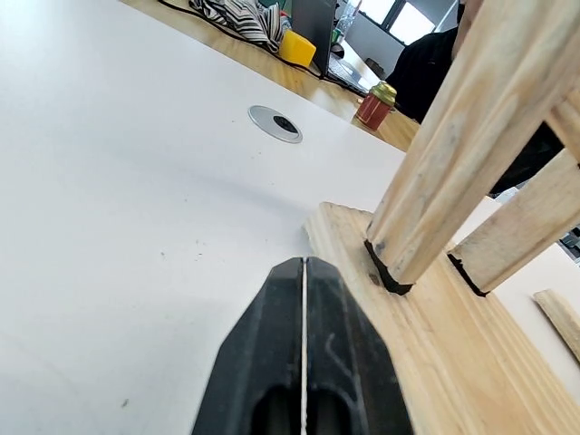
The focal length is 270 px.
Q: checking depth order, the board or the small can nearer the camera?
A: The board
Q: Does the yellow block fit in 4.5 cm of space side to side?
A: No
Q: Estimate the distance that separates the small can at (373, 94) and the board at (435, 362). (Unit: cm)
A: 49.6 cm
